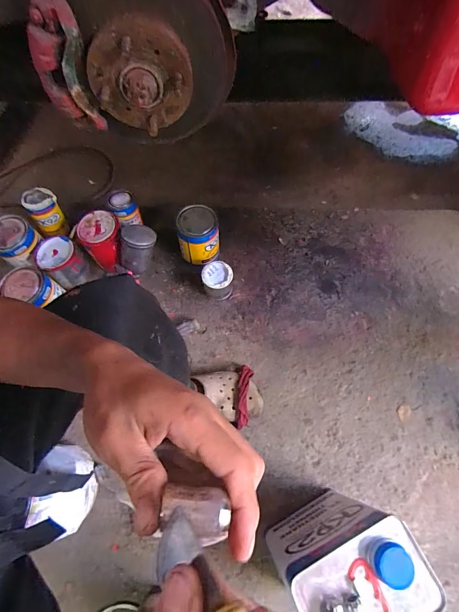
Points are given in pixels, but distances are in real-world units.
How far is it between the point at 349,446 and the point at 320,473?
0.085m

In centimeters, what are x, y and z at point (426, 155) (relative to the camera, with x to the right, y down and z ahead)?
(83.5, -64.0, 134.4)

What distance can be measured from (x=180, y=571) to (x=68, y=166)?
146.3 centimetres

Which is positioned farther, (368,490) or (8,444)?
(368,490)

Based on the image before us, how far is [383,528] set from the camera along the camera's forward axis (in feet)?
1.401

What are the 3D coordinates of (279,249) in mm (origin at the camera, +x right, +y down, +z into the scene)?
(146, -164, 925)

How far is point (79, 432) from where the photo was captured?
2.343 feet

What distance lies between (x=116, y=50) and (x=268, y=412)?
0.685 meters

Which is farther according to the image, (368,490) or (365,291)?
(365,291)

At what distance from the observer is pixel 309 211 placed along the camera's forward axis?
0.998 m

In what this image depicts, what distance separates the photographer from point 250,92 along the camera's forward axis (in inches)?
31.09

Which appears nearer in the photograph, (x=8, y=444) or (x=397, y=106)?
(x=8, y=444)

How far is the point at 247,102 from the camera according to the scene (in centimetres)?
83.0

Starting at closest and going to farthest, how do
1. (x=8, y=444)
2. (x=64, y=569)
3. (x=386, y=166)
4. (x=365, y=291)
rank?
(x=8, y=444) → (x=64, y=569) → (x=365, y=291) → (x=386, y=166)

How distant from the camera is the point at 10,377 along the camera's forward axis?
0.277 meters

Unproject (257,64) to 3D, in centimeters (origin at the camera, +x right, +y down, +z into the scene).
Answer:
(6.1, -52.3, 67.5)

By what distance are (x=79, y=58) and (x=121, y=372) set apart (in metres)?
0.419

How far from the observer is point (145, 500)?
0.151m

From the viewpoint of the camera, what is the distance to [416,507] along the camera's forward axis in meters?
0.665

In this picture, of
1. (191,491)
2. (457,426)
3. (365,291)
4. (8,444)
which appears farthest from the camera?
(365,291)

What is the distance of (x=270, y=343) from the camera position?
0.797 metres

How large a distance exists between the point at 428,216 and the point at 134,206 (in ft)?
3.003

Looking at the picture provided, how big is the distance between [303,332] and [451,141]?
4.078 ft
